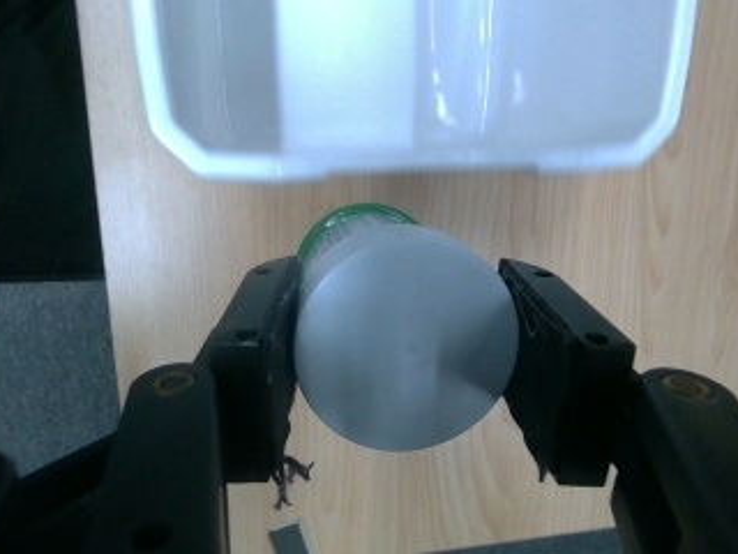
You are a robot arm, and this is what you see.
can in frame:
True
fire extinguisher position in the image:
Fire extinguisher not visible
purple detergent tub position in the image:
Not visible
